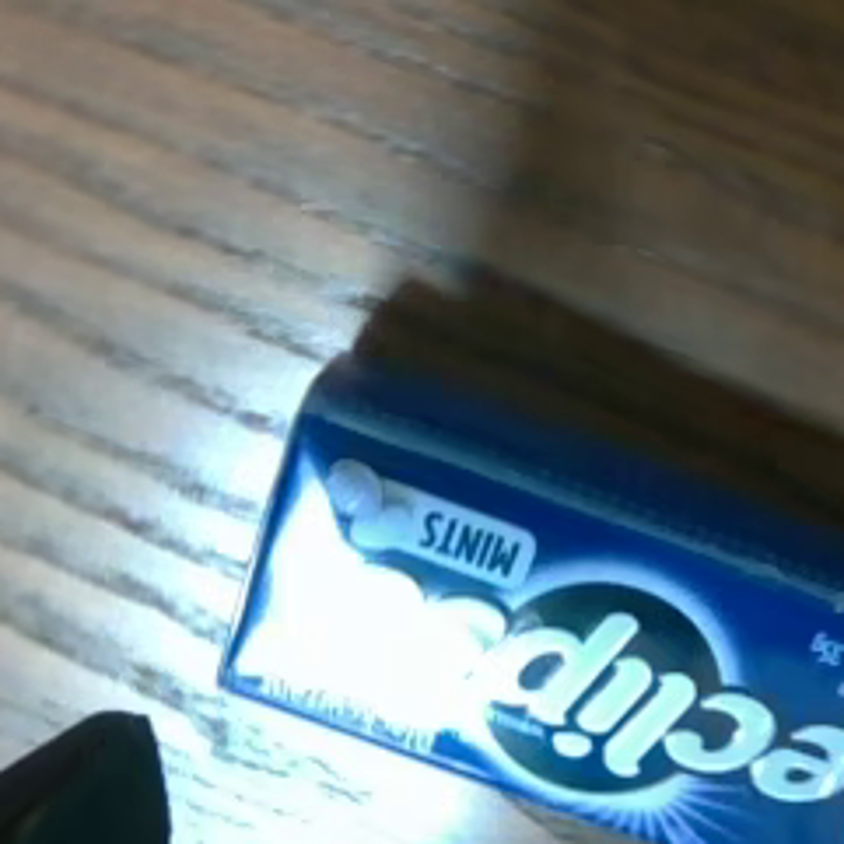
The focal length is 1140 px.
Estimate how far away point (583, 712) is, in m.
0.125
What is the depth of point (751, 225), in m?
0.132
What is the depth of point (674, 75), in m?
0.128
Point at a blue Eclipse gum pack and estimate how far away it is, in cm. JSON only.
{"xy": [541, 614], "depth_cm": 12.3}
